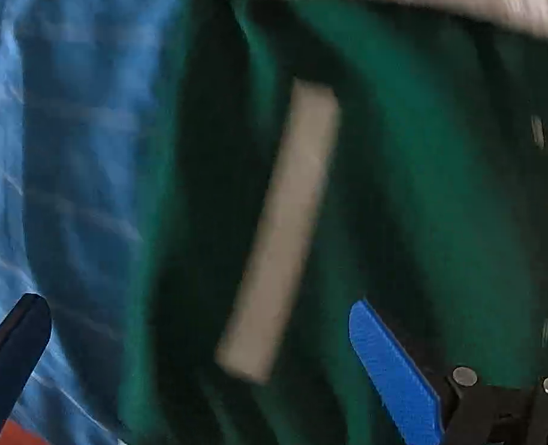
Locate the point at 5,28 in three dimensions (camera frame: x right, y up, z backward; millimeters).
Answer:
(-234, 174, -229)

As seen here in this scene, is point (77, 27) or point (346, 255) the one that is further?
point (77, 27)

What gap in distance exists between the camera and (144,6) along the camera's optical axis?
22.5 centimetres

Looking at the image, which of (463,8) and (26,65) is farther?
(26,65)

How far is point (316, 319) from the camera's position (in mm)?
173

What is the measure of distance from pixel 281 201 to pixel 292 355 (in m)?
0.076

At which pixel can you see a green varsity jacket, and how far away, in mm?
(403, 171), 173 mm

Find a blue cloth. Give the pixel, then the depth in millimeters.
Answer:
(51, 93), 218 millimeters

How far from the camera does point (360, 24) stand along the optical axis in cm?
17.7

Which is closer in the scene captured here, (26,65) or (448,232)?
(448,232)

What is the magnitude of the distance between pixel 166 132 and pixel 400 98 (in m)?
0.125

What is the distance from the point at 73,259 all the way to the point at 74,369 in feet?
0.226

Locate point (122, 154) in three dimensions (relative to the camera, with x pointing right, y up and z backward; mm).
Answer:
(-90, 40, -203)

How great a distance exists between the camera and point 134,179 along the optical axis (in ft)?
0.647

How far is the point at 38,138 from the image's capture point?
0.211m

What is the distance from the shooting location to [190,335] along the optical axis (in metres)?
0.174

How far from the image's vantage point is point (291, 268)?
0.178 metres

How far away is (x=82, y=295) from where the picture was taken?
189 mm

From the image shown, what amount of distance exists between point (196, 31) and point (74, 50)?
4.40 inches
